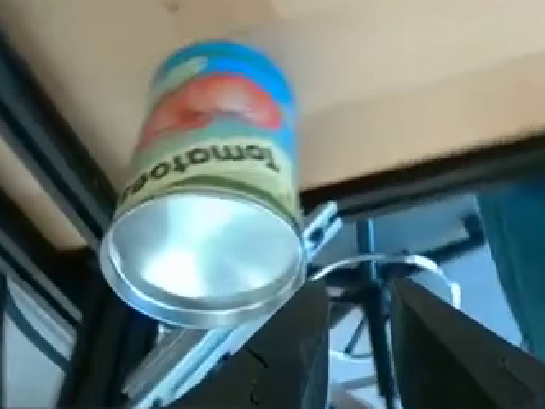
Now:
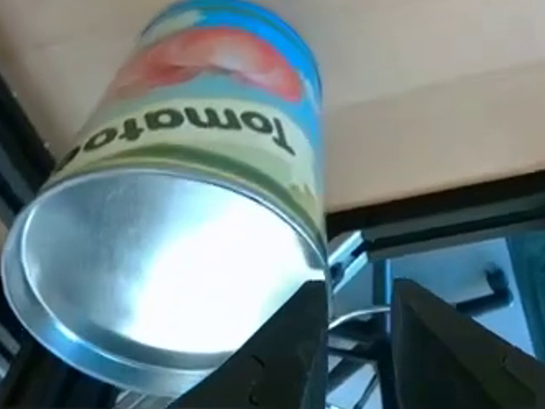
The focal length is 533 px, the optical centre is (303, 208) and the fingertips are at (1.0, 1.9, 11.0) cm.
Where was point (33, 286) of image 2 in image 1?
[119, 270]
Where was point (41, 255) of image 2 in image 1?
[124, 252]
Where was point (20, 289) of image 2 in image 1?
[112, 273]
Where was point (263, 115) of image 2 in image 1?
[259, 146]
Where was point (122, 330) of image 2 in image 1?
[173, 288]
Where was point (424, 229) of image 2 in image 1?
[391, 196]
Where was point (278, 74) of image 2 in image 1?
[264, 109]
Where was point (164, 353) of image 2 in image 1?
[203, 302]
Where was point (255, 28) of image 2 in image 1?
[246, 67]
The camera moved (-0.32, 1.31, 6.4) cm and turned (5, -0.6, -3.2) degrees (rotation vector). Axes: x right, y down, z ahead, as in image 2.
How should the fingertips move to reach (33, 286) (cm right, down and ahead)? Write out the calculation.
Match in image 1: (119, 270)
Lens distortion: small
Corrected for the turn = (119, 270) rotated by (-5, 0.6, 3.2) degrees = (118, 307)
Parallax in x = 118 - 33 = 85 px
Pixels from centre = 118 - 303 = -185 px
Depth = (focal length * move right - pixels from centre * move ahead) / parallax = (533 * (-0.32) - (-185) * 6.4) / 85 = (-170.56 - (-1184)) / 85 = 1013.44 / 85 = 11.9 cm
Right of the camera = (x - centre x) * depth / focal length = (33 - 303) * 11.9 / 533 = -6.0 cm
Down from the camera = (y - centre y) * depth / focal length = (286 - 208) * 11.9 / 533 = 1.7 cm
From the fingertips = (right, down, depth) - fingertips = (-6.0, 1.7, 11.9) - (1.0, 1.9, 11.0) = (-7.0, -0.2, 0.9) cm
Between the fingers? no
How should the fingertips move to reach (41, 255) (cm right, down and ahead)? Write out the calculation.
Match in image 1: (124, 252)
Lens distortion: small
Corrected for the turn = (124, 252) rotated by (-5, 0.6, 3.2) degrees = (125, 289)
Parallax in x = 125 - 41 = 84 px
Pixels from centre = 125 - 303 = -178 px
Depth = (focal length * move right - pixels from centre * move ahead) / parallax = (533 * (-0.32) - (-178) * 6.4) / 84 = (-170.56 - (-1139.2)) / 84 = 968.64 / 84 = 11.5 cm
Right of the camera = (x - centre x) * depth / focal length = (41 - 303) * 11.5 / 533 = -5.7 cm
Down from the camera = (y - centre y) * depth / focal length = (255 - 208) * 11.5 / 533 = 1.0 cm
From the fingertips = (right, down, depth) - fingertips = (-5.7, 1.0, 11.5) - (1.0, 1.9, 11.0) = (-6.7, -0.9, 0.5) cm
Between the fingers? no
